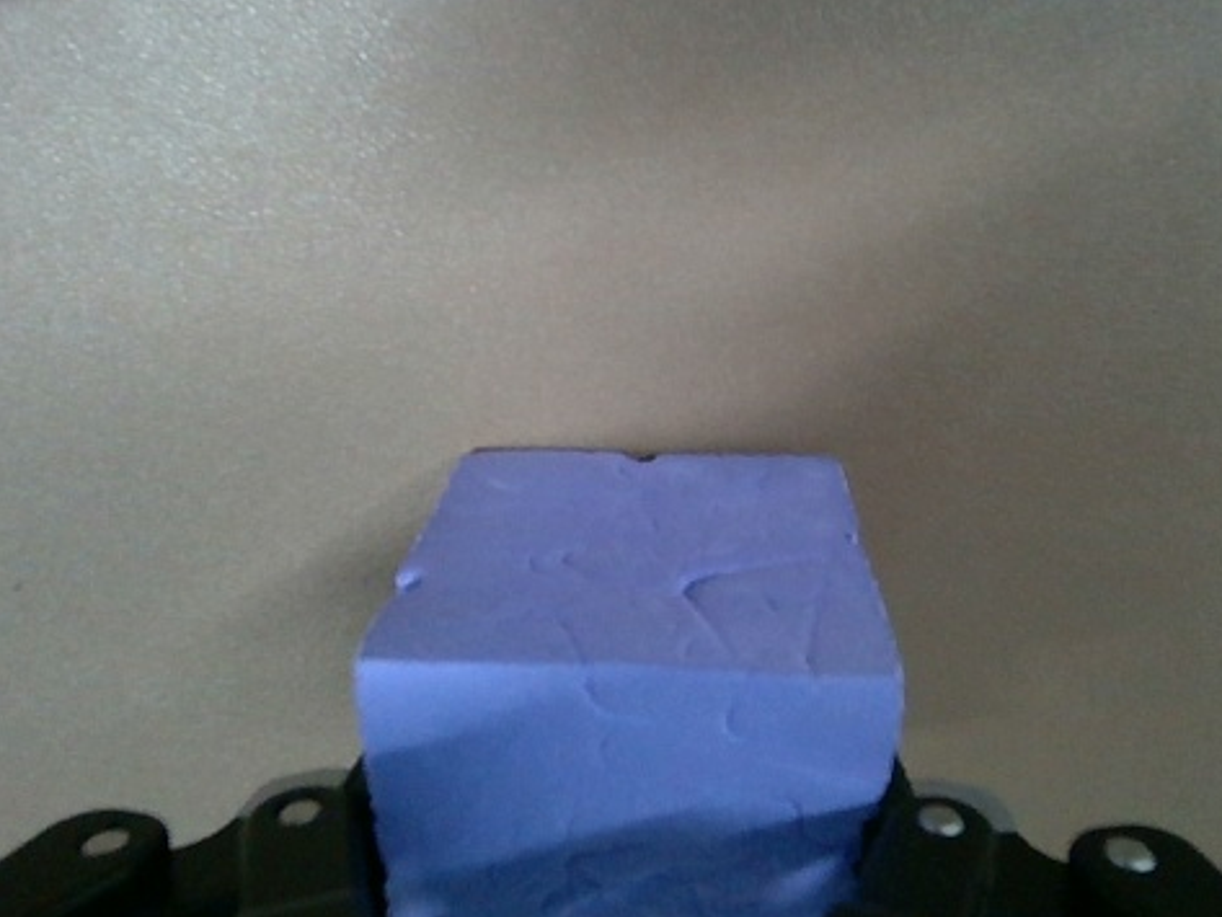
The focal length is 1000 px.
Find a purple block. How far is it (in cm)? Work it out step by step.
Pixel: (631, 685)
Edges: (360, 718), (900, 718)
Size in the image = 900 − 360 = 540 px
Actual size ≈ 6.0 cm
Distance from the camera = focal length × actual size / size in the image = 1000 × 6.0 / 540 = 11.1 cm
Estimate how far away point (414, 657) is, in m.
0.108
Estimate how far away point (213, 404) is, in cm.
15.6
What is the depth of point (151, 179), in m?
0.145
